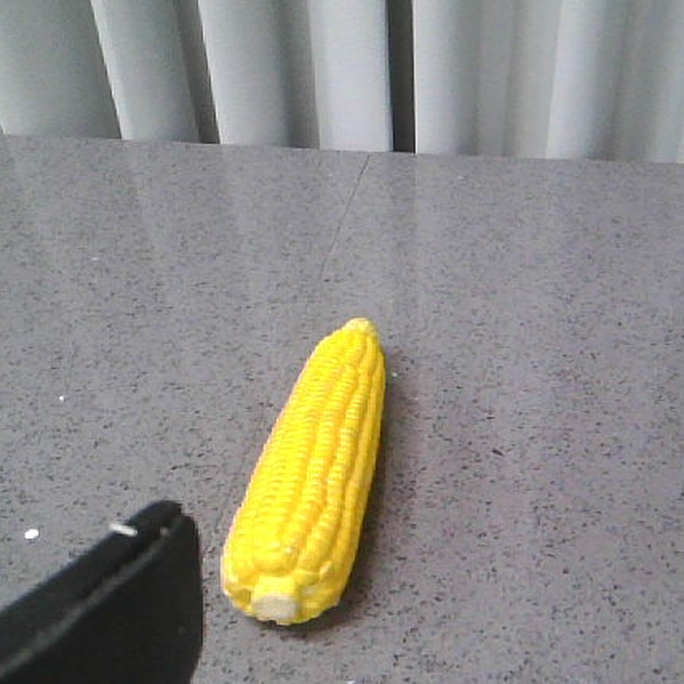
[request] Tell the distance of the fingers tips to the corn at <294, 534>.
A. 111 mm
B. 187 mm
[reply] B
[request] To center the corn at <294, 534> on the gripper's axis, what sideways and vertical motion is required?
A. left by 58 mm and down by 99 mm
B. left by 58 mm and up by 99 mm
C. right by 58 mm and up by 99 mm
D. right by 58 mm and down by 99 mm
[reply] A
